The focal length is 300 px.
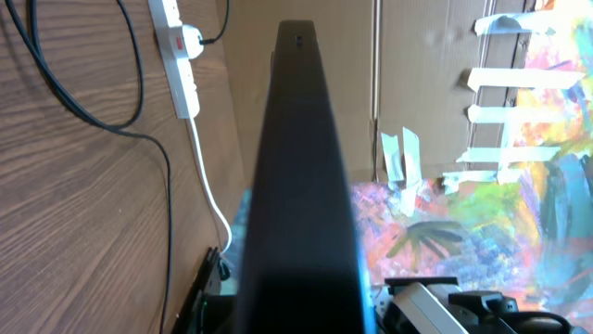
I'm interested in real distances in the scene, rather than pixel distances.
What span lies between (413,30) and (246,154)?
624 mm

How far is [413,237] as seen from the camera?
1141 millimetres

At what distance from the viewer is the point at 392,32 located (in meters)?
0.85

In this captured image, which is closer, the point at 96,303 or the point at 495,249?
the point at 96,303

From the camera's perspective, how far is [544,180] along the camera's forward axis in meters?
1.04

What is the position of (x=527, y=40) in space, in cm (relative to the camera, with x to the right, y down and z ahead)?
(65.8, -36.3, 85.1)

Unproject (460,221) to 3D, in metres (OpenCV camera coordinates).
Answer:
(0.606, 0.199, 1.109)

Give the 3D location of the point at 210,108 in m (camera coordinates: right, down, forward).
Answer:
(-0.207, -0.142, 0.719)

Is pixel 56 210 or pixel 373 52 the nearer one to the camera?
pixel 56 210

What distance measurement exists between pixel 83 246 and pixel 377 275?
112.9cm

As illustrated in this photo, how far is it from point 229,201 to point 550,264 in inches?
50.29

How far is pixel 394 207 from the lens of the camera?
3.561 feet

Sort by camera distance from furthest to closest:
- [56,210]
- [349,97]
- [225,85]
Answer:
1. [349,97]
2. [225,85]
3. [56,210]

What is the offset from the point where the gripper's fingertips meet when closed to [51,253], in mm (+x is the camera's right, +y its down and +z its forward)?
(-218, 43, 170)

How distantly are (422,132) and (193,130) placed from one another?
715 millimetres

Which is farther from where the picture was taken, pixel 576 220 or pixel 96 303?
pixel 576 220

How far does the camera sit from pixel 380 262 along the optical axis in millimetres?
1194

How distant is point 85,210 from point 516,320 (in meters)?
0.41

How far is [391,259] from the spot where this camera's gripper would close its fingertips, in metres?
1.20

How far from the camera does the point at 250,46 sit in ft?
2.84

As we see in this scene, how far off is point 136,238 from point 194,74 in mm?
370

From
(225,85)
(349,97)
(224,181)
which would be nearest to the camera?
(224,181)

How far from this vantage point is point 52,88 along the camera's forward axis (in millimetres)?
276

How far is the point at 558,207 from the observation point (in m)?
1.08

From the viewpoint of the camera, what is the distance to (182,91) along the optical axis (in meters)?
0.52

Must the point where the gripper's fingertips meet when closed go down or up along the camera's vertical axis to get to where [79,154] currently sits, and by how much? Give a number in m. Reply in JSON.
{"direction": "up", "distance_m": 0.047}

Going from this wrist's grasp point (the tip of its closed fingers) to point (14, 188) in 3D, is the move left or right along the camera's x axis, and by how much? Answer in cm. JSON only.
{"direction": "left", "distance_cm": 22.3}
